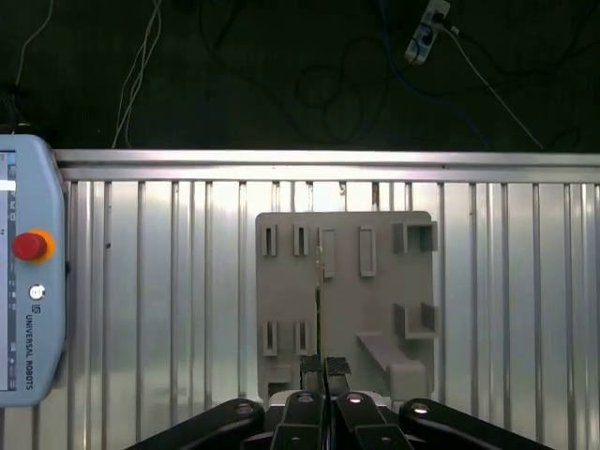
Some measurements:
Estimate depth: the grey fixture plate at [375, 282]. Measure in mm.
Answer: 435
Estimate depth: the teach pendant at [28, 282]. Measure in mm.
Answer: 397
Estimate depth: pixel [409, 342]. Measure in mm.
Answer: 435
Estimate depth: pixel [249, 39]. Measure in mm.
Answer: 1288
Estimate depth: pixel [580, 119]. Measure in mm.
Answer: 1311
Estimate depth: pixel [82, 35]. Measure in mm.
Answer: 1286
